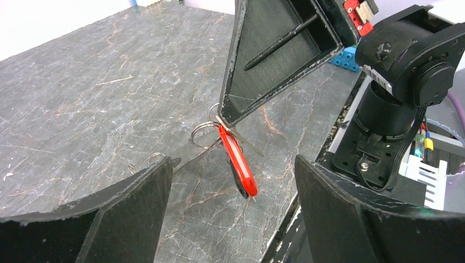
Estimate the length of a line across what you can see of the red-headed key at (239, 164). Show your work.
Real size ≈ 4.8 cm
Endpoints: (222, 126), (254, 196)
Size in pixels = √((254 − 222)² + (196 − 126)²) = 77 px
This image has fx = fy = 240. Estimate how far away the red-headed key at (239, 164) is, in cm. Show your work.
Distance = focal length × real size ÷ size in pixels = 240 × 4.8 ÷ 77 = 15.0 cm
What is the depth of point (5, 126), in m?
0.376
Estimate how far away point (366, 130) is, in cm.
30.5
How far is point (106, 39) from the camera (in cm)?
58.2
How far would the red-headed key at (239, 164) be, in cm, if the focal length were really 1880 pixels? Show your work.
Distance = focal length × real size ÷ size in pixels = 1880 × 4.8 ÷ 77 = 117.2 cm
